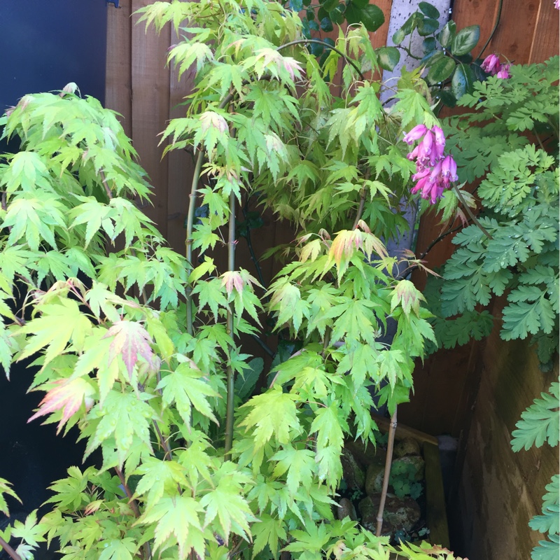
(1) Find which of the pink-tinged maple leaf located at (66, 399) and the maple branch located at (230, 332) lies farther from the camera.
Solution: The maple branch.
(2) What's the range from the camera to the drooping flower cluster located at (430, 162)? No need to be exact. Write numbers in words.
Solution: Eighty-one centimetres.
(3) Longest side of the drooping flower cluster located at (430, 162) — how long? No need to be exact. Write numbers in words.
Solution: Nine centimetres.
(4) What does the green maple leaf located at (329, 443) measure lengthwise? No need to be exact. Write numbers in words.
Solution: Nine centimetres.
